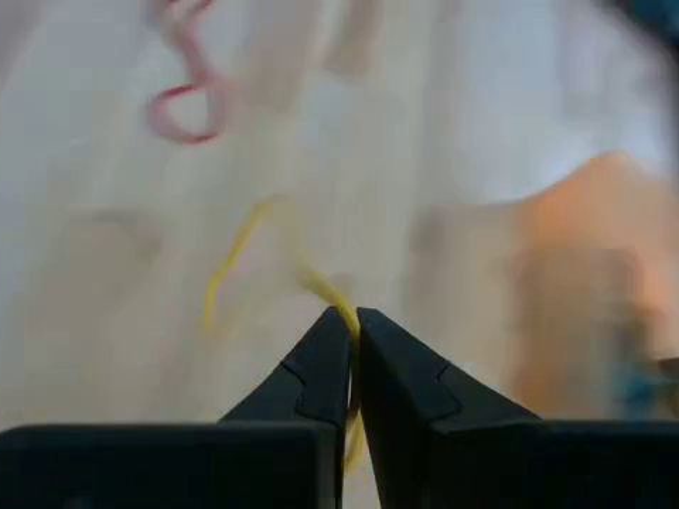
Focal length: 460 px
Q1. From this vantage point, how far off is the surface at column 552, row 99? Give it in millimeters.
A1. Roughly 416 mm

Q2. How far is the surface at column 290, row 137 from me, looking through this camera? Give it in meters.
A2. Roughly 0.266 m

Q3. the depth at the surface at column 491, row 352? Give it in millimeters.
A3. Roughly 300 mm

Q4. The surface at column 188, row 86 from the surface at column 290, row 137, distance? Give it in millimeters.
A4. Roughly 61 mm

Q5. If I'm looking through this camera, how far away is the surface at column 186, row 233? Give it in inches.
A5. Roughly 8.7 in

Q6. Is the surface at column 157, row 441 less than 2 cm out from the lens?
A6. Nope

